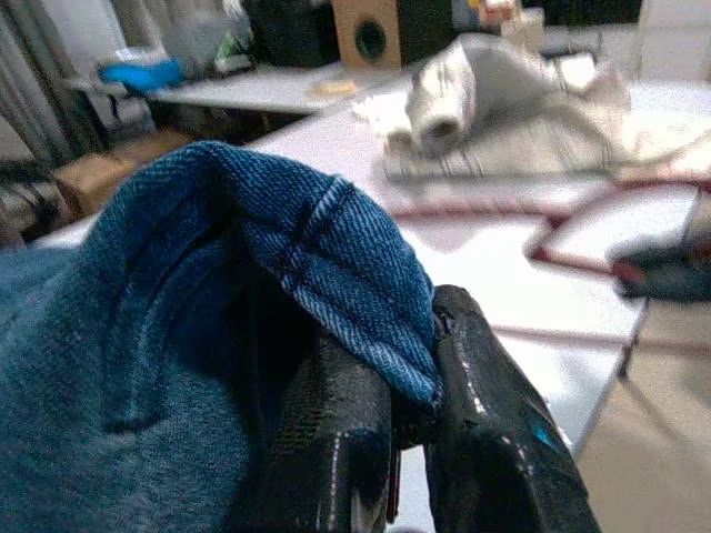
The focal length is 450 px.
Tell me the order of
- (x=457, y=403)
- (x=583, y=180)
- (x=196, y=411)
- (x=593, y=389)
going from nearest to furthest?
(x=457, y=403) → (x=196, y=411) → (x=593, y=389) → (x=583, y=180)

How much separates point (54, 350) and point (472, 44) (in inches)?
23.17

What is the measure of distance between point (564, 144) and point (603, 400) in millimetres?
390

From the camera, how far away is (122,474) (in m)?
0.077

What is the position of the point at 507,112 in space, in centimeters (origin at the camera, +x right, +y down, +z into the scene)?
(21.6, -22.2, 64.4)

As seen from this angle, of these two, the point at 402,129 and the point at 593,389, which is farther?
the point at 402,129

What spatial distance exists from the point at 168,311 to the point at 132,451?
0.082 feet

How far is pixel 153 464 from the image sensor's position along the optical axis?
7.9 centimetres

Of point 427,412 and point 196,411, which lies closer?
point 427,412

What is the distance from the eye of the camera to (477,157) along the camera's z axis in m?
0.620

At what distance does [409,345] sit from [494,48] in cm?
59.0

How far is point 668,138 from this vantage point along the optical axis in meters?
0.572

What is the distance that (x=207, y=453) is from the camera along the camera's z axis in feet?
0.280

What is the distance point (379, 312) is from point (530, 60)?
622mm

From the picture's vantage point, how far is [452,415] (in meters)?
0.061

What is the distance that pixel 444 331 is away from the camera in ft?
0.239

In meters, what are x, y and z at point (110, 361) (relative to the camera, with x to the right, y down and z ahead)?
(-0.041, 0.016, 0.074)

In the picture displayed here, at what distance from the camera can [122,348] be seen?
75 millimetres

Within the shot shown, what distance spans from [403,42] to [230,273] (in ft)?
4.141

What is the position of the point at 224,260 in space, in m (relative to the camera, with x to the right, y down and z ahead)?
(-0.024, -0.001, 0.082)

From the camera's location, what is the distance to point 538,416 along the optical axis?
6.1cm

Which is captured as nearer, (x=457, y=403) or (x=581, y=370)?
(x=457, y=403)

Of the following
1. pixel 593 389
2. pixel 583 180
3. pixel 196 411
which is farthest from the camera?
pixel 583 180
